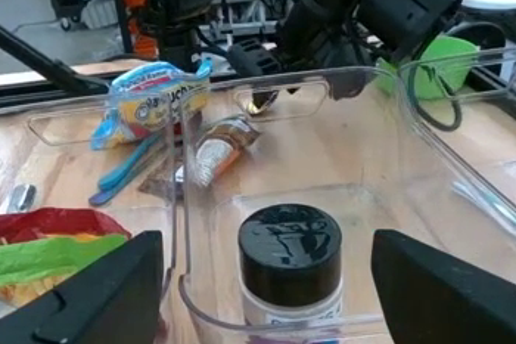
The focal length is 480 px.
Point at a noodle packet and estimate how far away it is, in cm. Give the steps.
Pixel: (137, 114)
Opposite edges: (101, 121), (211, 66)
Size in the image = sqrt((211 - 101)**2 + (121 - 66)**2) = 123 px
Real size ~ 14.1 cm
Distance = focal length * real size / size in the image = 480 * 14.1 / 123 = 55.0 cm
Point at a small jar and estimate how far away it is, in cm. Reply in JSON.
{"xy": [288, 235], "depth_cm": 20.4}
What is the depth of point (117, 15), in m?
2.662
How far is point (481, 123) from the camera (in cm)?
50.4
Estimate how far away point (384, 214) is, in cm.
39.0
